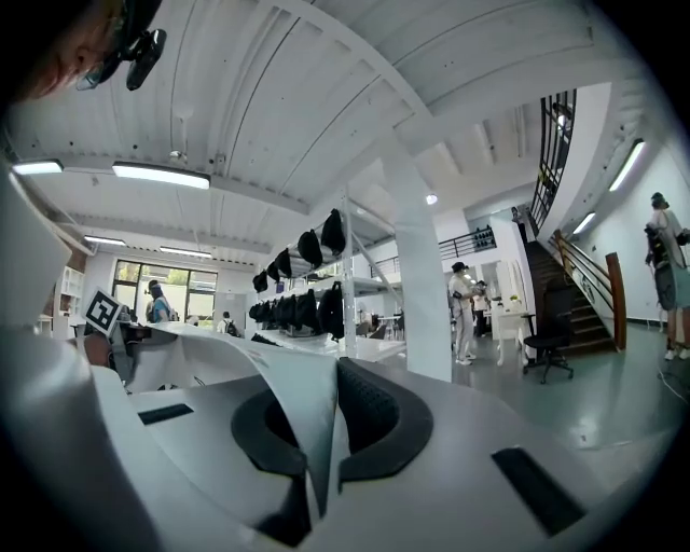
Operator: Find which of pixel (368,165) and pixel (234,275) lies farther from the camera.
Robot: pixel (234,275)
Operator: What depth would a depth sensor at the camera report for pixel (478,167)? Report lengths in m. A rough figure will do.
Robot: 4.0
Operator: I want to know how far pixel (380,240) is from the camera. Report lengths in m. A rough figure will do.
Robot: 1.3
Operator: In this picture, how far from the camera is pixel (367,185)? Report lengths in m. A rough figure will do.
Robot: 1.7
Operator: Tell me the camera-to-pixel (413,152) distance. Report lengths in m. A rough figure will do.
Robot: 1.2
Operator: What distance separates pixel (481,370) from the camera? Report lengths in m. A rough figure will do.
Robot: 1.7
